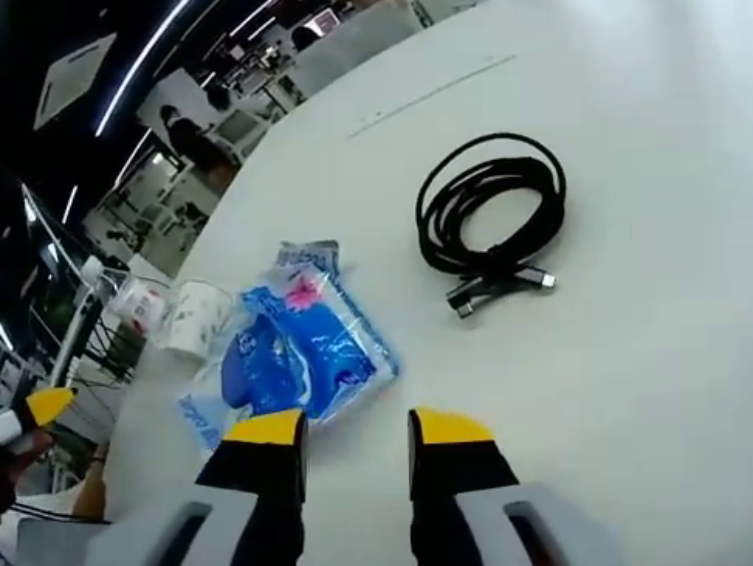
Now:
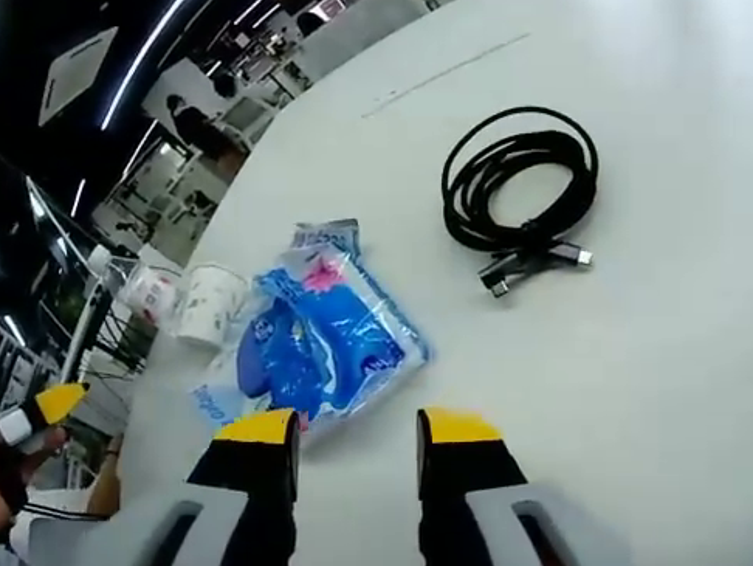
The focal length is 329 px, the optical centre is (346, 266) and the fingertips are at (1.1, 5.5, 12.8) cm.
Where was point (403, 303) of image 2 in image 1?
[377, 321]
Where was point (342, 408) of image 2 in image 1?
[315, 418]
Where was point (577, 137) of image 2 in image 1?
[547, 163]
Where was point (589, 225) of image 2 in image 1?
[558, 247]
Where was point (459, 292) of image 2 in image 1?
[428, 312]
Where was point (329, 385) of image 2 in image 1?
[304, 397]
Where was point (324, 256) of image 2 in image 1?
[305, 275]
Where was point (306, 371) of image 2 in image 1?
[285, 383]
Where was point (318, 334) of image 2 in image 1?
[296, 349]
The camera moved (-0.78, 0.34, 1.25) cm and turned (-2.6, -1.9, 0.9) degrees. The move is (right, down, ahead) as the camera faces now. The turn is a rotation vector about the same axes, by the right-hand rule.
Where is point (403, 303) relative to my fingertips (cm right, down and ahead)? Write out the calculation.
In image 1: (377, 321)
Lens distortion: too large to triangulate
Depth by eye ≈ 20.5 cm
Right of the camera = (x − centre x) × depth ÷ focal length = (403 − 346) × 20.5 ÷ 329 = 3.6 cm
Down from the camera = (y − centre y) × depth ÷ focal length = (303 − 266) × 20.5 ÷ 329 = 2.3 cm
Offset = (right, down, depth) − fingertips = (3.6, 2.3, 20.5) − (1.1, 5.5, 12.8) = (2.5, -3.2, 7.7) cm
Would closing now pinch that exact spot? no
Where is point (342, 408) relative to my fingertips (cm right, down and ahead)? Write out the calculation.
In image 1: (315, 418)
Lens distortion: too large to triangulate
Depth by eye ≈ 14.8 cm
Right of the camera ≈ -0.2 cm
Down from the camera ≈ 6.8 cm
Offset = (right, down, depth) − fingertips = (-0.2, 6.8, 14.8) − (1.1, 5.5, 12.8) = (-1.3, 1.3, 2.0) cm
Would closing now pinch that exact spot? no
